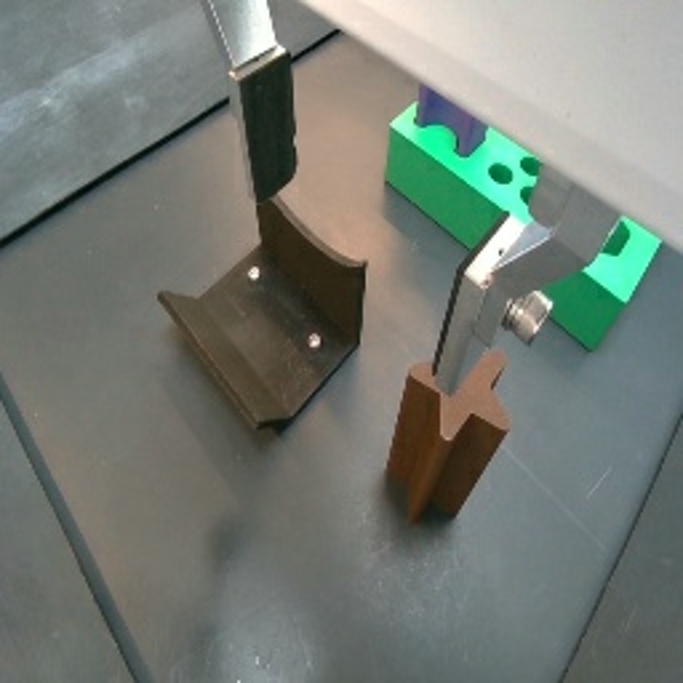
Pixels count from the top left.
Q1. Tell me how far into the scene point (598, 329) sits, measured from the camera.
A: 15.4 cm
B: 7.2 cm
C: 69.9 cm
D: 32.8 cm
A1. D

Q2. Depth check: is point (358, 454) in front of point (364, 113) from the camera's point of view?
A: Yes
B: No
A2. A

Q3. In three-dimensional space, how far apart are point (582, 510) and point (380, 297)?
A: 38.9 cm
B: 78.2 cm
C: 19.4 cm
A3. C

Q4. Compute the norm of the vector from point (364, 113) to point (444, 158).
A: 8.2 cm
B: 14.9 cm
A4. B

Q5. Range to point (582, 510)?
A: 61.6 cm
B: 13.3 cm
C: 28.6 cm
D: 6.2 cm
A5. C

